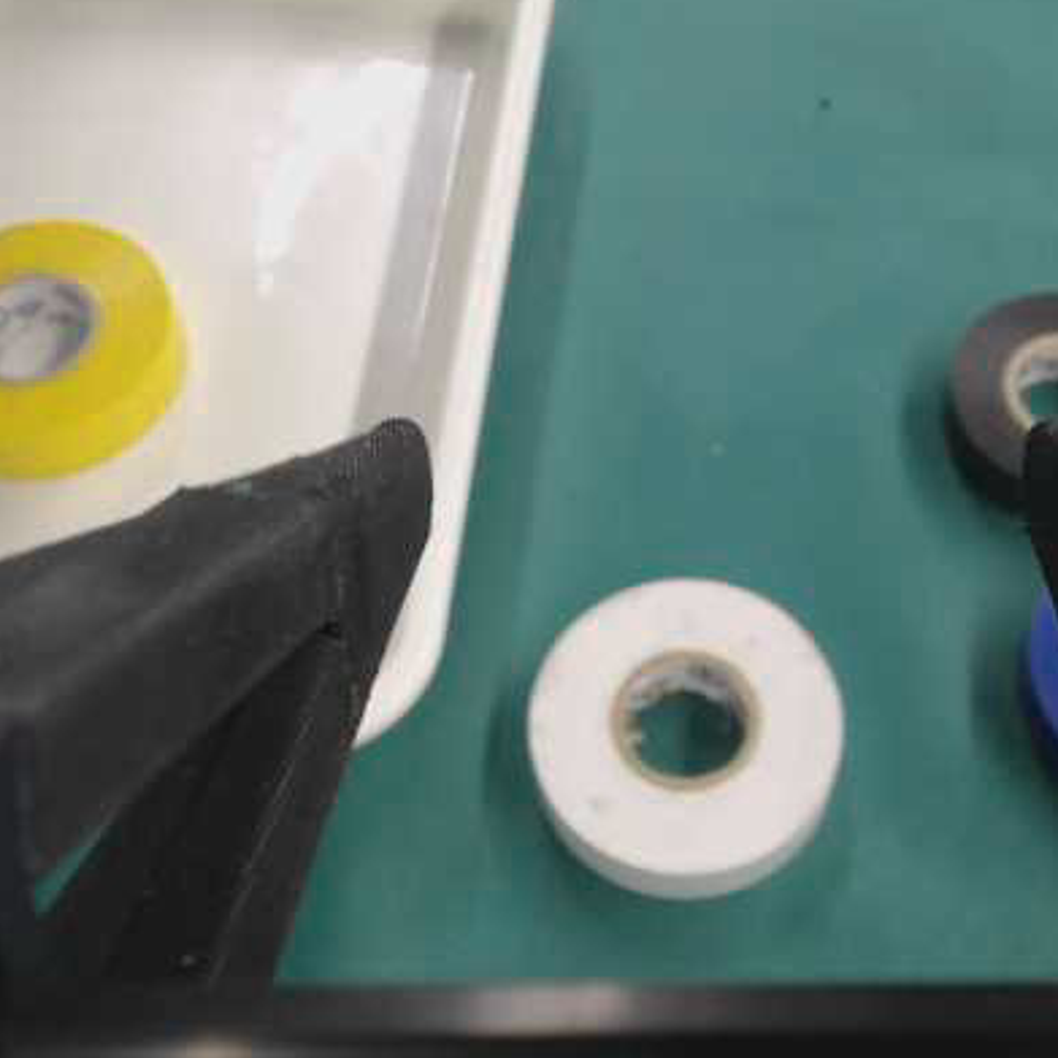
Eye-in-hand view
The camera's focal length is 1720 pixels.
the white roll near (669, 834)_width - 7.5 centimeters
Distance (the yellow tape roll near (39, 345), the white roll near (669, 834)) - 22.2 centimeters
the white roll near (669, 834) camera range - 40.1 centimeters
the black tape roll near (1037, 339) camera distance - 48.1 centimeters
